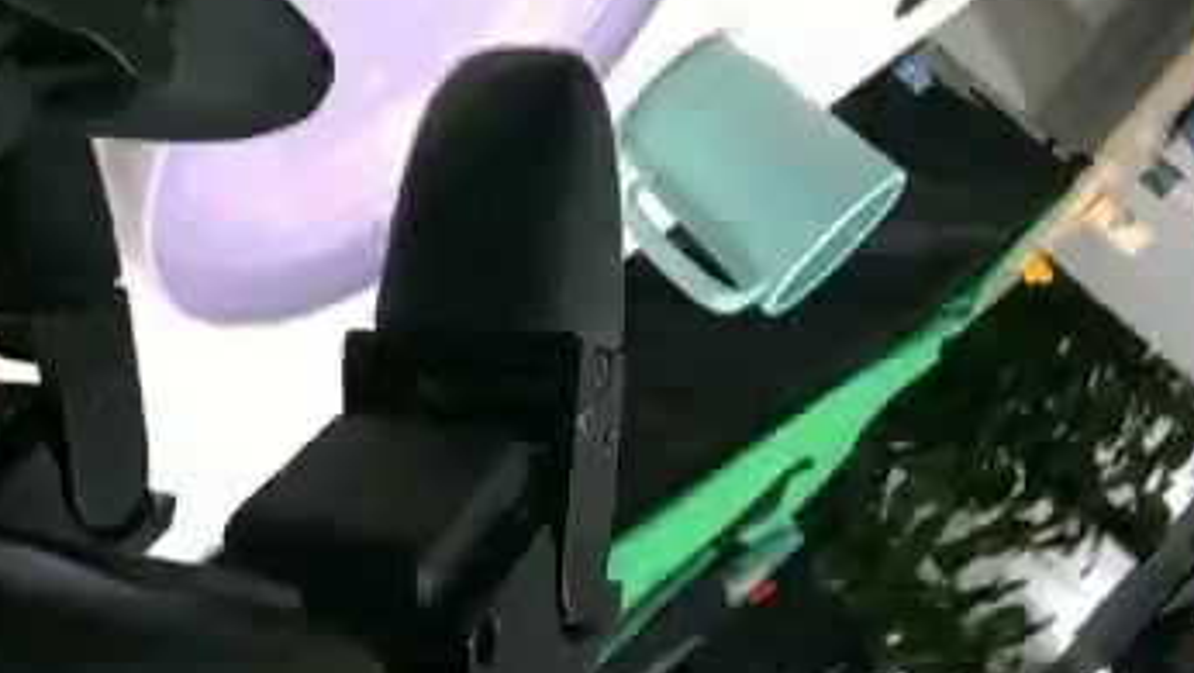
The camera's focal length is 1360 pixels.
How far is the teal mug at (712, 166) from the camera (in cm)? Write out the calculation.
Real size ≈ 10.7 cm
Edge pixels: (635, 105), (837, 266)
Size in pixels = √((837 − 635)² + (266 − 105)²) = 258 px
Depth = focal length × real size / size in pixels = 1360 × 10.7 / 258 = 56.4 cm
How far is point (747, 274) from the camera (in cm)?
53.5
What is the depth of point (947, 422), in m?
4.159
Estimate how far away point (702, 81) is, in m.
0.536
